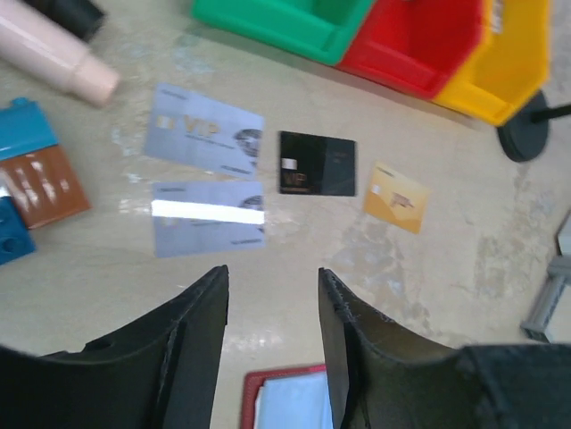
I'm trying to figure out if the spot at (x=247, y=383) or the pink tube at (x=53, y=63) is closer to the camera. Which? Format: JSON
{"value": "pink tube at (x=53, y=63)"}
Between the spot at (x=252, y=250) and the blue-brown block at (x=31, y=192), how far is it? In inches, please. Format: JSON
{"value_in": 6.0}
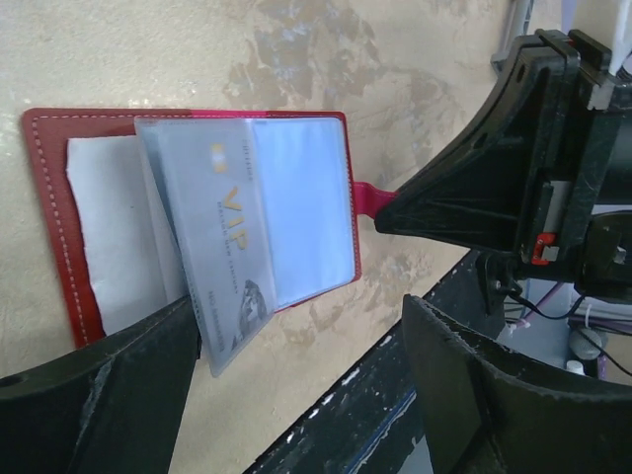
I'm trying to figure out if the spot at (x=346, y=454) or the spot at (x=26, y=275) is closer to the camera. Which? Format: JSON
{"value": "spot at (x=26, y=275)"}
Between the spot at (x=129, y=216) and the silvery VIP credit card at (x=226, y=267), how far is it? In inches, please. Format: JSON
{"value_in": 1.7}
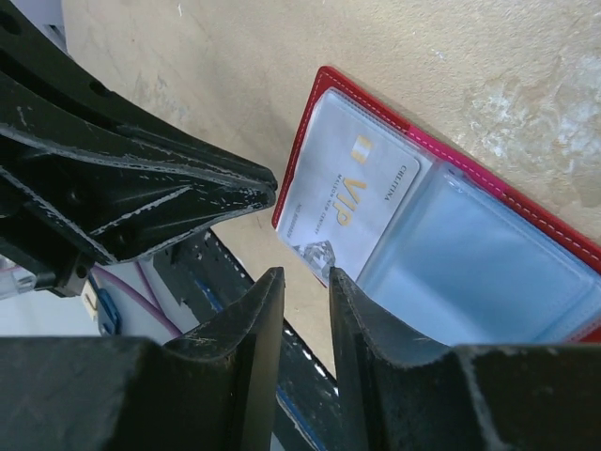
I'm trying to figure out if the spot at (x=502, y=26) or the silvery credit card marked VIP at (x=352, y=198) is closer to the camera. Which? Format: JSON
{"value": "spot at (x=502, y=26)"}
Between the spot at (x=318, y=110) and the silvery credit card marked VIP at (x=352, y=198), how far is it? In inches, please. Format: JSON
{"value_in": 1.7}
